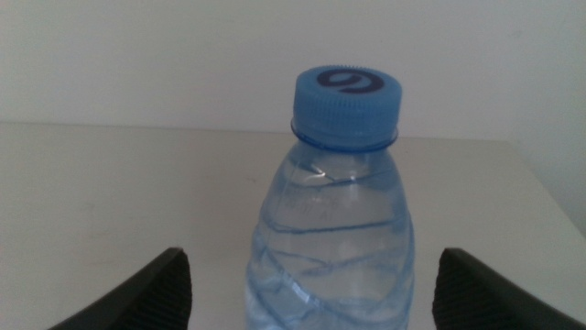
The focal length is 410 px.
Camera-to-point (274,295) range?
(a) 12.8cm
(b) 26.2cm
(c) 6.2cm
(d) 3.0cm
(b) 26.2cm
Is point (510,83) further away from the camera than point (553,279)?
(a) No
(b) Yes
(b) Yes
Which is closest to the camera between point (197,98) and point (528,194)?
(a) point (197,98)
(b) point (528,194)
(b) point (528,194)
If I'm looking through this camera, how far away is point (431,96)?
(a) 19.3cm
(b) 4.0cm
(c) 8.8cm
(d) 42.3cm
(d) 42.3cm
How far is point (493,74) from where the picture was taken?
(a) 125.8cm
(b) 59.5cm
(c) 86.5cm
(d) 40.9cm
(d) 40.9cm
